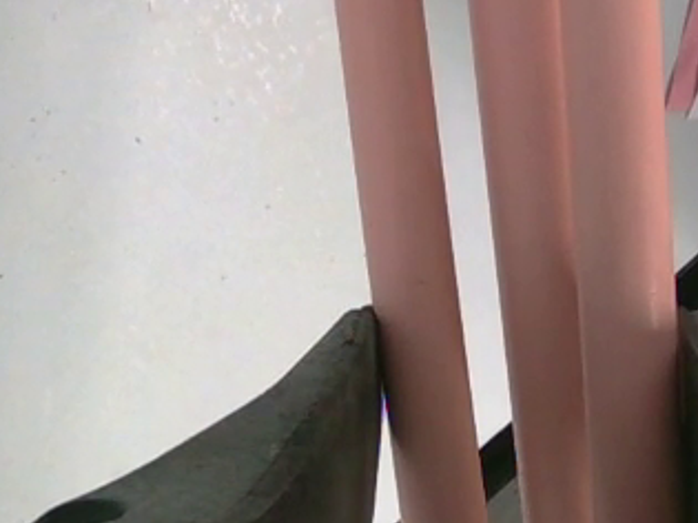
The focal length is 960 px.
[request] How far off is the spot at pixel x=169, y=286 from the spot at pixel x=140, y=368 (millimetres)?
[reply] Looks like 26 millimetres.
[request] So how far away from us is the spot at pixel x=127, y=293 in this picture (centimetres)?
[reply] Around 27.9 centimetres.
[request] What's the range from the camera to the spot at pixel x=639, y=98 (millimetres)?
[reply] About 117 millimetres from the camera.
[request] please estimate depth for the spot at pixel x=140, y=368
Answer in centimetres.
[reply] Roughly 29.2 centimetres.
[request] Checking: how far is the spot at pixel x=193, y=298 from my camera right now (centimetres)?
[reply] Roughly 29.0 centimetres from the viewpoint.
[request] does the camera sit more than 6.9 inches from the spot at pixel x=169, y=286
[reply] Yes.
